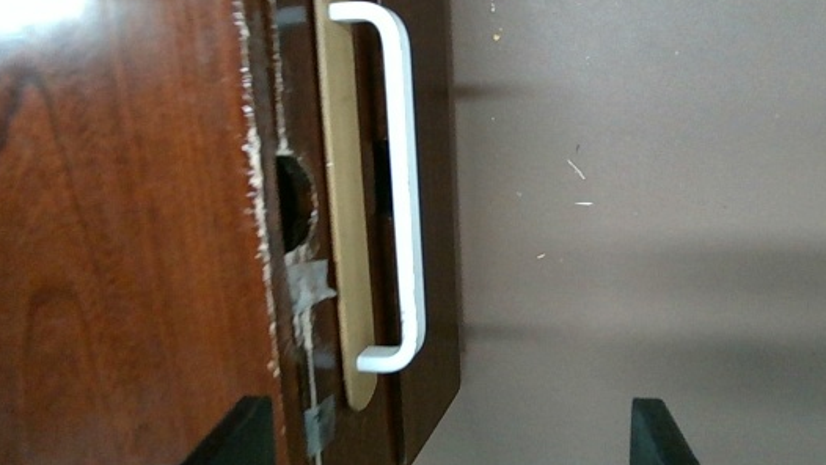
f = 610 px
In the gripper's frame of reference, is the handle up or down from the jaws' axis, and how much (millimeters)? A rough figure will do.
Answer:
up 126 mm
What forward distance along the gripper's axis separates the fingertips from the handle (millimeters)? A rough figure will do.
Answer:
102 mm
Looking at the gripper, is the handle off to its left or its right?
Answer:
left
